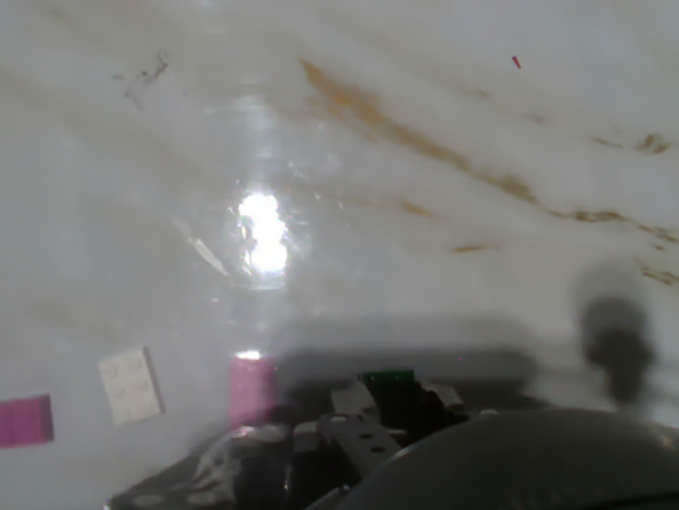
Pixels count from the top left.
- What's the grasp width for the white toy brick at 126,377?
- 0.015 meters
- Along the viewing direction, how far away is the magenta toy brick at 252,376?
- 0.221 meters
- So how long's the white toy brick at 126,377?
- 0.023 meters
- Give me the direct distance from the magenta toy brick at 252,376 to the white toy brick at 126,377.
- 0.043 meters
